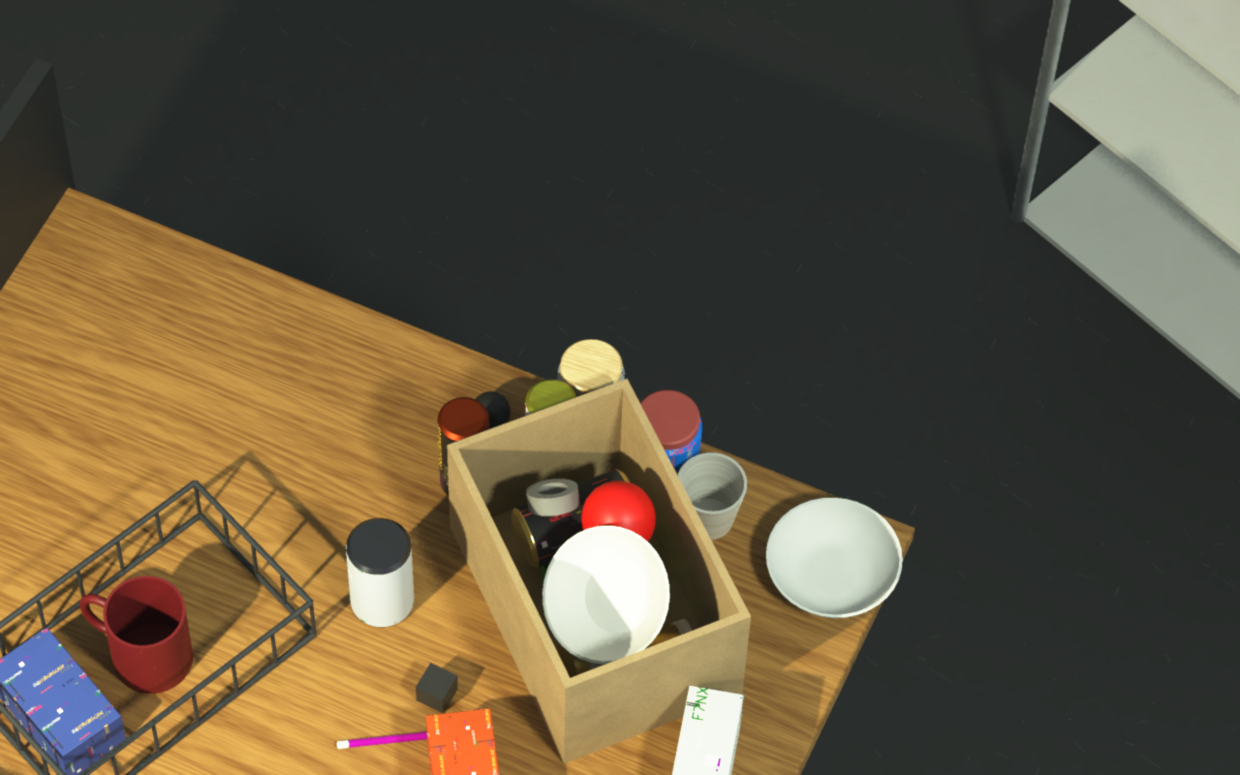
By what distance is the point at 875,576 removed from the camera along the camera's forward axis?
152.25 inches

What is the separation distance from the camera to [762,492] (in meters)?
3.928

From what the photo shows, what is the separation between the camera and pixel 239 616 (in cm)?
383.7

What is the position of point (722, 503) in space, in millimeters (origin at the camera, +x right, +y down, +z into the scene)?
(108, 122, 3915)

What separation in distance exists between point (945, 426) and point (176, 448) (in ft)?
3.956

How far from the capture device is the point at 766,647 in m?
3.831

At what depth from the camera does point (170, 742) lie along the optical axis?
375.2 centimetres

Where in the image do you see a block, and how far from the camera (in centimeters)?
(436, 688), 376.4 centimeters

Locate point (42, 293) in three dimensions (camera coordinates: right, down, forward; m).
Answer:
(-0.631, -0.103, 4.039)

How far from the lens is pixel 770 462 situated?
472.1cm

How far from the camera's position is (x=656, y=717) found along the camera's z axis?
3.760 meters

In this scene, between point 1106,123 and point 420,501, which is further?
point 1106,123

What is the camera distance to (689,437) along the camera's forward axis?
3.839 m

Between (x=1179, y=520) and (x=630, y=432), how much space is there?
1.114 metres

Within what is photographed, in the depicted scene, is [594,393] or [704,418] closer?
[594,393]

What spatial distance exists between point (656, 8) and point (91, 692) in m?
1.706

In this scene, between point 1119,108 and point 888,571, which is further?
point 1119,108

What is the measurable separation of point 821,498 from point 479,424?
0.372 metres
